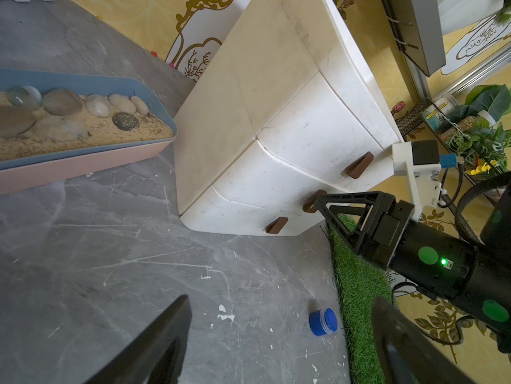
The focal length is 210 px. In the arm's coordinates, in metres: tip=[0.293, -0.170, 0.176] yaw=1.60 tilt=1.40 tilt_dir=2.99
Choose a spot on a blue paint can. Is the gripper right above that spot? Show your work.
Blue paint can: pixel (324, 322)
Where the gripper would land: (126, 372)
Gap right in the picture ≈ 0.245 m
Gap up in the picture ≈ 0.084 m
Picture right, in the arm's axes = (cos(yaw), sin(yaw)) = (cos(1.60), sin(1.60)) = (-0.029, 1.000)
Picture up, in the arm's axes = (-sin(yaw), cos(yaw)) = (-1.000, -0.029)
Move = gap right × picture right + gap up × picture up = 0.245 × (-0.029, 1.000) + 0.084 × (-1.000, -0.029) = (-0.091, 0.243) m
Target = tip + move = (0.293, -0.170) + (-0.091, 0.243) = (0.202, 0.073) m
Distance to move = √((-0.091)² + 0.243²) = 0.259 m
Lined up (within 0.02 m)? 0.259 ≥ 0.02, so no
